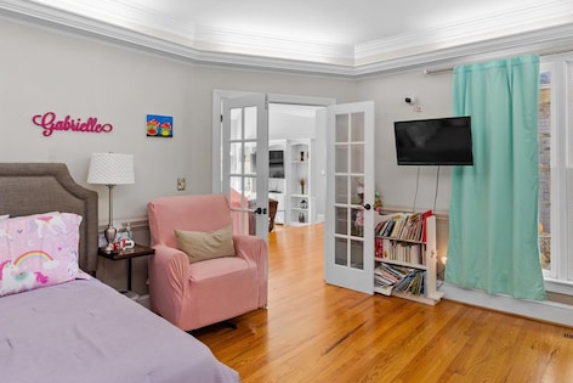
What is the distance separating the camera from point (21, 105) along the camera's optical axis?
2.78 metres

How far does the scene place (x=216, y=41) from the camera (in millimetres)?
3653

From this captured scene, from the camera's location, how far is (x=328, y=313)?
3359 millimetres

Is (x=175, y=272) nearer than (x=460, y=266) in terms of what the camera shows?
Yes

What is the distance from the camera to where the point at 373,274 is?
3800 millimetres

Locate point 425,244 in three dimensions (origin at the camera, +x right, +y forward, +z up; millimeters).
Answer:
(1342, 3526, -510)

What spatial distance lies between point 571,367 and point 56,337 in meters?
2.90

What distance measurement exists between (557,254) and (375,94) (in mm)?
2350

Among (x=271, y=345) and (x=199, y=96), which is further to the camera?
(x=199, y=96)

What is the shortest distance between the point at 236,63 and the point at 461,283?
3.00 metres

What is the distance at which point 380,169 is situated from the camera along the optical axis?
413cm

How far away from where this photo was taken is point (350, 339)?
2.84 m

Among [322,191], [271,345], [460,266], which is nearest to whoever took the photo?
[271,345]

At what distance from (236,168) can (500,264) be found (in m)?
2.61

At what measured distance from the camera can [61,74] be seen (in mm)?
2932

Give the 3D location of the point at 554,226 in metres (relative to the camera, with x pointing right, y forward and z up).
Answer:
(2.27, 3.01, -0.30)

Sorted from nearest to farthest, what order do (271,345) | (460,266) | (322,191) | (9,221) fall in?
(9,221) < (271,345) < (460,266) < (322,191)

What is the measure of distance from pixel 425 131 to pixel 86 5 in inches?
118

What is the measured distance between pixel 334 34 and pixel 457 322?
291 centimetres

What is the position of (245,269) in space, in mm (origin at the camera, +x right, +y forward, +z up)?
(-316, 3097, -622)

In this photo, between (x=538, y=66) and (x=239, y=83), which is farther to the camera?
(x=239, y=83)

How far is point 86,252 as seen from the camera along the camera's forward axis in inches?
115

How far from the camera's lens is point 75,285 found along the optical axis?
2.28m
